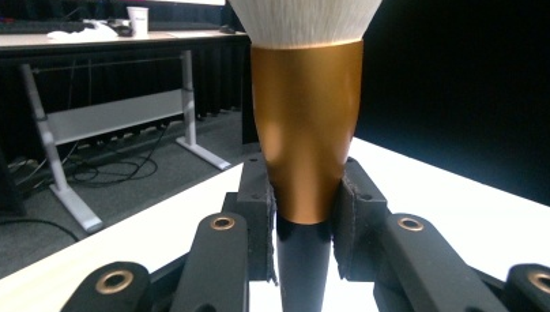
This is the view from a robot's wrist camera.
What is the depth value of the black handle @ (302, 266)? 0.10 m
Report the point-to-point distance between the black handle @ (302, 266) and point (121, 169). 1.80 m
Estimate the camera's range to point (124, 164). 1.72 m
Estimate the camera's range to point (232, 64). 2.35 m
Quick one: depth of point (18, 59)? 0.75 m
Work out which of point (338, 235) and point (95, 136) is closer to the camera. point (338, 235)
